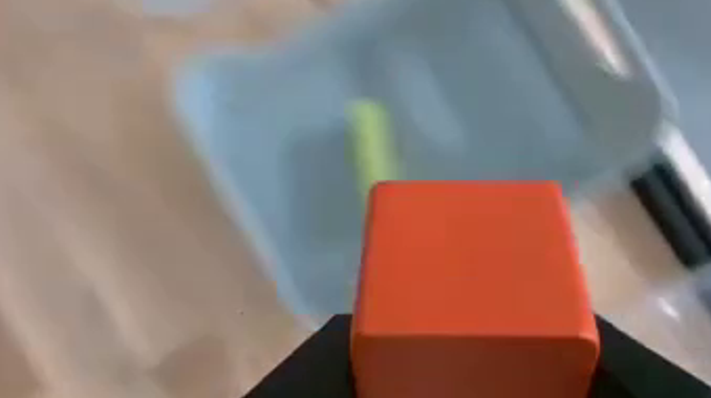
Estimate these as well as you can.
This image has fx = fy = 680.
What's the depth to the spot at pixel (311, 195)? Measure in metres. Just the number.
0.372
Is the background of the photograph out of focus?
Yes, the background is blurred.
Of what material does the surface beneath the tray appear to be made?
Apparently wood.
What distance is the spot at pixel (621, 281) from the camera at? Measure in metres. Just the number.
0.377
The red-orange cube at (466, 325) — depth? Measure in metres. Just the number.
0.082
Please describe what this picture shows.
A red-orange block is held close to the camera by a dark gripper, above a blurred wooden-looking surface on which a blue-grey tray holds a yellow-green item.
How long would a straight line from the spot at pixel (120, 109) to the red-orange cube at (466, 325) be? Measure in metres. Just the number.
0.328
